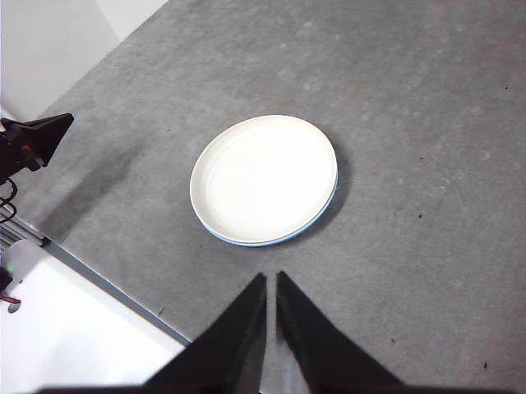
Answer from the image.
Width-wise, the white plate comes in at 20 cm.
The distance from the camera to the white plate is 51 cm.
